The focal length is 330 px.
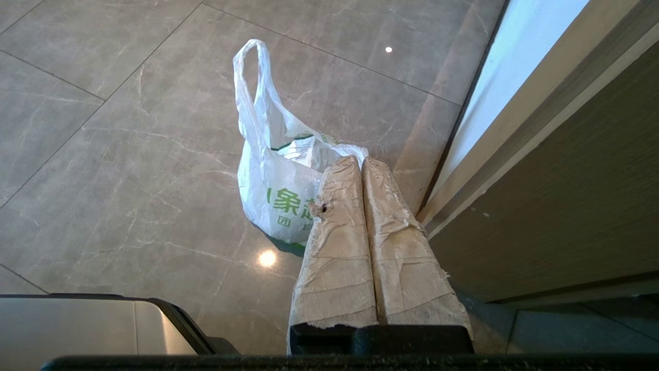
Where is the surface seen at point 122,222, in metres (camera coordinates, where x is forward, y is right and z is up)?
(0.719, -0.452, -0.076)

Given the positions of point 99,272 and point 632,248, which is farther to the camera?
point 99,272

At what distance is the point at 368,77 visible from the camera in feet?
2.970

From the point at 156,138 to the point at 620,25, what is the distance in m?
0.854

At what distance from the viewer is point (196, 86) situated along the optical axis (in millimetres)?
874

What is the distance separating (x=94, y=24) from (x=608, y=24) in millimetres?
1196

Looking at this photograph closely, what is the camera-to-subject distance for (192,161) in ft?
2.574

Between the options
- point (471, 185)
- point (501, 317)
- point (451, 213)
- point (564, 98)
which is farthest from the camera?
point (501, 317)

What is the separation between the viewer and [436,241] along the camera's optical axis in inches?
20.56

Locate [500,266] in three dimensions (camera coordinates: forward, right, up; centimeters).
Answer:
(49.3, 25.4, -11.8)

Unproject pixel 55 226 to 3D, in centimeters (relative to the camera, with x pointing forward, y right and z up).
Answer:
(71.1, -59.3, -8.6)

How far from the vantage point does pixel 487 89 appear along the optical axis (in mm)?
604

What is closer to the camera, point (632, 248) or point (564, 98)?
point (564, 98)

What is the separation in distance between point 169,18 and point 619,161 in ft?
3.637

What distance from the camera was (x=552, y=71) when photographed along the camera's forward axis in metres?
0.254

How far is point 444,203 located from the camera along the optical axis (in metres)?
0.456

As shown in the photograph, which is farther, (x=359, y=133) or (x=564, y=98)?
(x=359, y=133)

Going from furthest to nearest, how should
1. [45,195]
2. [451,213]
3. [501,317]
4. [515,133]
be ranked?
1. [45,195]
2. [501,317]
3. [451,213]
4. [515,133]

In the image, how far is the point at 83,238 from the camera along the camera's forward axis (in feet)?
2.304

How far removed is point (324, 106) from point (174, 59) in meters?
0.439

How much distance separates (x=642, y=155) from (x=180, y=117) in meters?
0.861

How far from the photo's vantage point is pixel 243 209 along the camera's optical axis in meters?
0.739

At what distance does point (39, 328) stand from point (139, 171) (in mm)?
436
